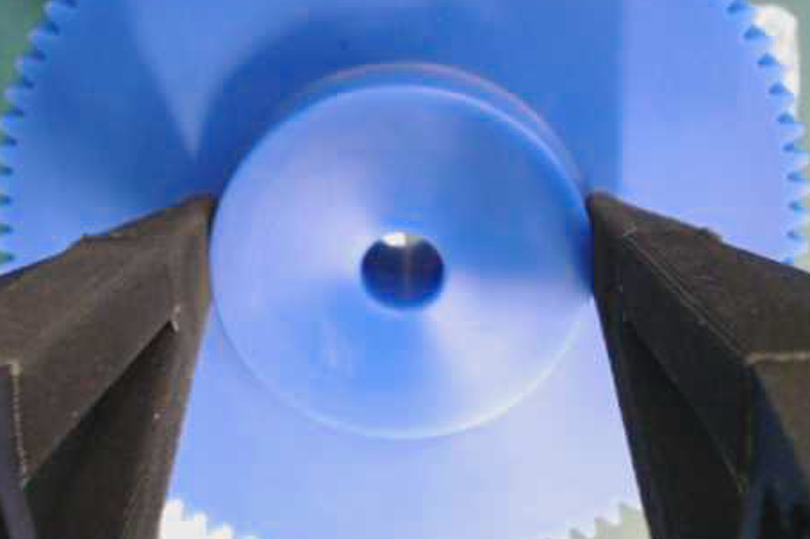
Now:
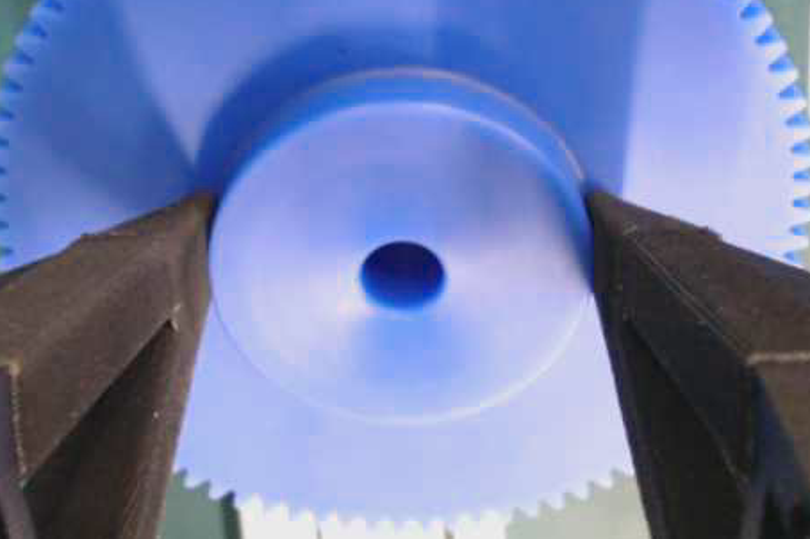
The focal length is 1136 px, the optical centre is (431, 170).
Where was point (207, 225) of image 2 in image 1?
moved
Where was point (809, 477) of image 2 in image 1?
on the gripper
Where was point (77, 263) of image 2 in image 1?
on the gripper
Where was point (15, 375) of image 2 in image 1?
on the gripper
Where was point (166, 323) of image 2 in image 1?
on the gripper
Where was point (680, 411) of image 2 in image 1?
on the gripper
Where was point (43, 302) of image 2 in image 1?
on the gripper
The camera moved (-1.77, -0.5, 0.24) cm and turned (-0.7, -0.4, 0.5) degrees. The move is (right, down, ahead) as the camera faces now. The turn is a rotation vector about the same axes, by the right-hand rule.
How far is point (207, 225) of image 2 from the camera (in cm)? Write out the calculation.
Same point in image 1: it moved, so can't triangulate
Depth ≈ 16.3 cm
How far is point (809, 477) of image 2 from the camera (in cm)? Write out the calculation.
Same point in image 1: it moves with the camera, so can't triangulate
Depth ≈ 7.9 cm
